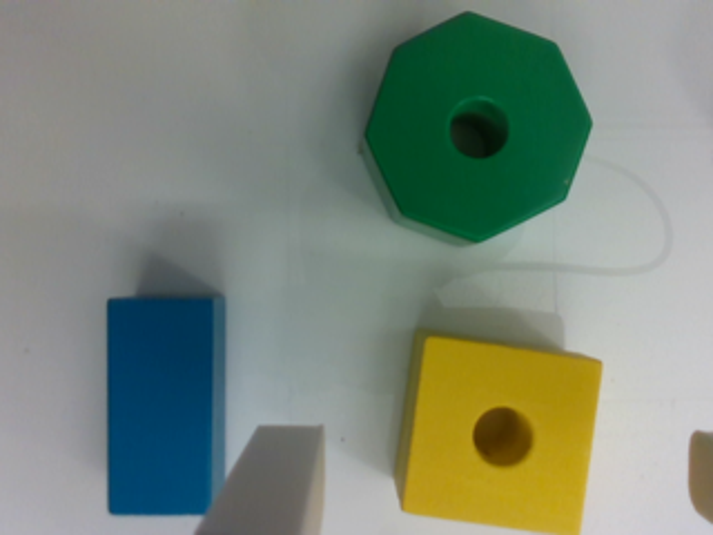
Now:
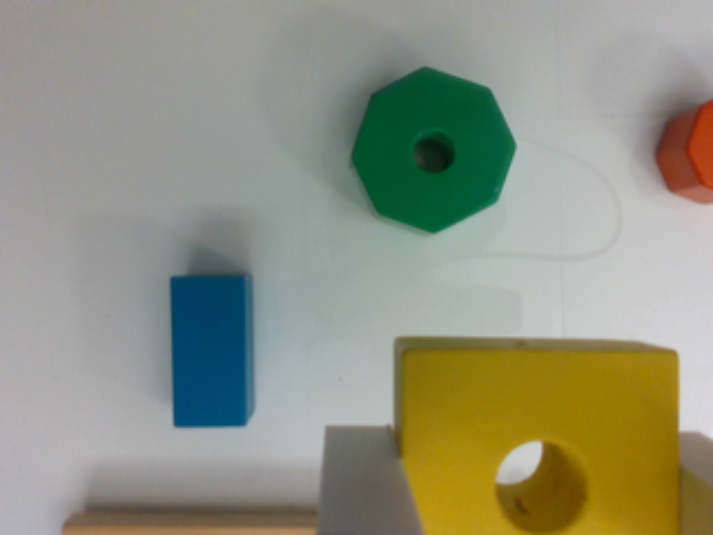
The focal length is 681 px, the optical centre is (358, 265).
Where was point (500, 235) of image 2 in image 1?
[558, 247]
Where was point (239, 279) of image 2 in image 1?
[206, 303]
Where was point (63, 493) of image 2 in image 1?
out of view
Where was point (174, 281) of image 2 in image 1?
[113, 306]
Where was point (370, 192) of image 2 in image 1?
[390, 184]
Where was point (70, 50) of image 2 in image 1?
out of view
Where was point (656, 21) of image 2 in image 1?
out of view
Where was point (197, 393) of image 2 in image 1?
[141, 464]
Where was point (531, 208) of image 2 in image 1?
[600, 211]
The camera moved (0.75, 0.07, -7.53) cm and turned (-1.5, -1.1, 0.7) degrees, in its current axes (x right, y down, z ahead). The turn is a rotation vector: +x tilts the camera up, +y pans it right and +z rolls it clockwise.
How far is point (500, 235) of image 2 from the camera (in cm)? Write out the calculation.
Match in image 1: (558, 247)
Lens distortion: small
Without the rotation = (558, 247) rotated by (1.5, 1.1, -0.7) degrees = (572, 226)
Shift in x = 572 - 500 = 72 px
Pixels from centre = 572 - 358 = 214 px
Depth = (focal length · move right - pixels from centre · move ahead) / shift = (681 · 0.75 - 214 · (-7.53)) / 72 = (510.75 - (-1611.42)) / 72 = 2122.17 / 72 = 29.5 cm
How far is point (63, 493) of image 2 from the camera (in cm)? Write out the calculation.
Match in image 1: out of view, so can't triangulate
Estimated depth ≈ 29.6 cm
